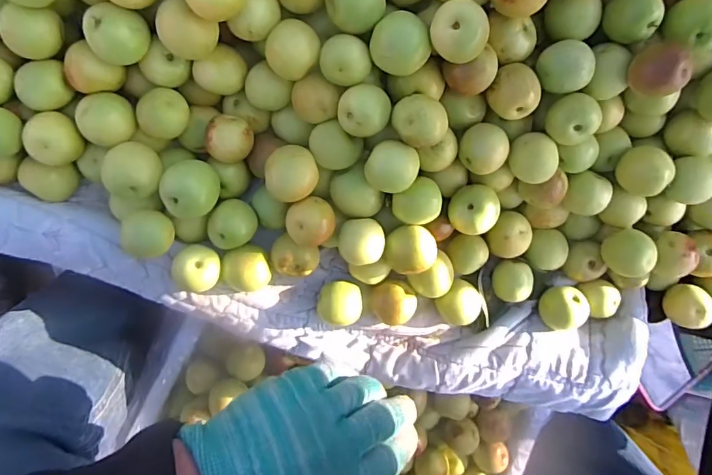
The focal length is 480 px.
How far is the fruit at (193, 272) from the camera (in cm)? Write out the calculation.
Edge pixels: (171, 269), (221, 269)
True span ≈ 3.7 cm
Span in the image = 221 - 171 = 50 px
Distance from the camera = focal length * true span / span in the image = 480 * 3.7 / 50 = 35.5 cm
